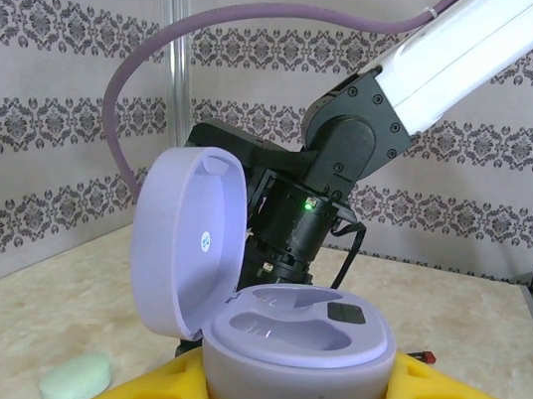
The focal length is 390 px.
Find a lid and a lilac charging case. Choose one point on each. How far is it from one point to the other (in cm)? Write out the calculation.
Lid: pixel (188, 244), depth ≈ 9.2 cm
Lilac charging case: pixel (295, 366), depth ≈ 6.5 cm
Offset in the image plane ≈ 3.2 cm
Depth offset = 9.2 - 6.5 = 2.7 cm
Total distance = √(offset in the image plane² + depth offset²) = √(3.2² + 2.7²) = 4.2 cm
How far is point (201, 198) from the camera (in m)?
0.095
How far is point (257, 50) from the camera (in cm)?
74.1
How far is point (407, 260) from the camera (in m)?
0.767
